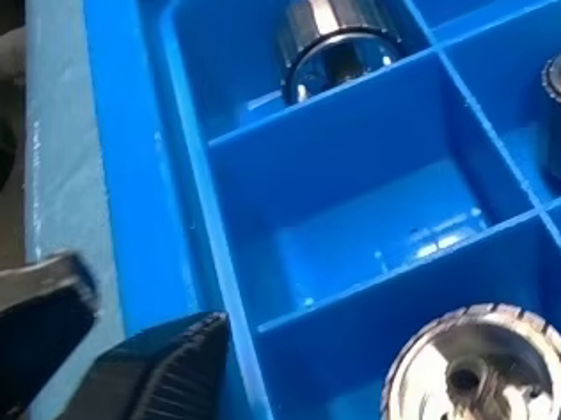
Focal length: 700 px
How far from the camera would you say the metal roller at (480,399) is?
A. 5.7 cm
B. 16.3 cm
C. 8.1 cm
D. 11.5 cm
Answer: D
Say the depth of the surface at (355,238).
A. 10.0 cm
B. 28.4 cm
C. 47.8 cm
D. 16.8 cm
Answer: D
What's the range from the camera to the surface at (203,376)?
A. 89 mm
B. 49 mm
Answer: A
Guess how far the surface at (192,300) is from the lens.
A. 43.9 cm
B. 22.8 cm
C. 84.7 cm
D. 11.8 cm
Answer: D
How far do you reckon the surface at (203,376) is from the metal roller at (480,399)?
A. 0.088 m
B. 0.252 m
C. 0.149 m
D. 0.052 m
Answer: D
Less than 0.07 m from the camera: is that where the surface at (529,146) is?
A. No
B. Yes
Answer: A
